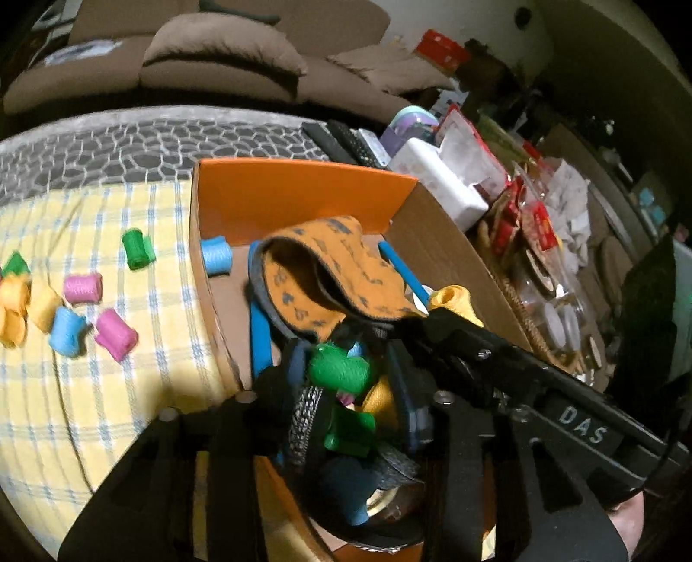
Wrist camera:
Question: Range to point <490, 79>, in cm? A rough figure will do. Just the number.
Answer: 142

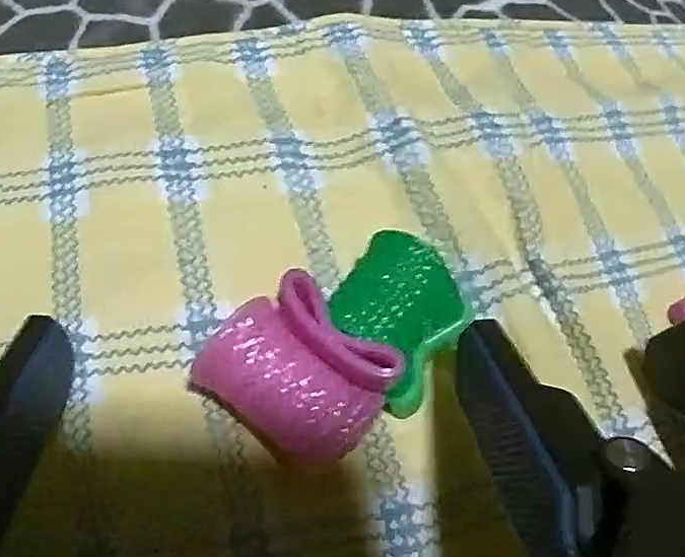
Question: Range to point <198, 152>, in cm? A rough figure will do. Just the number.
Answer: 15

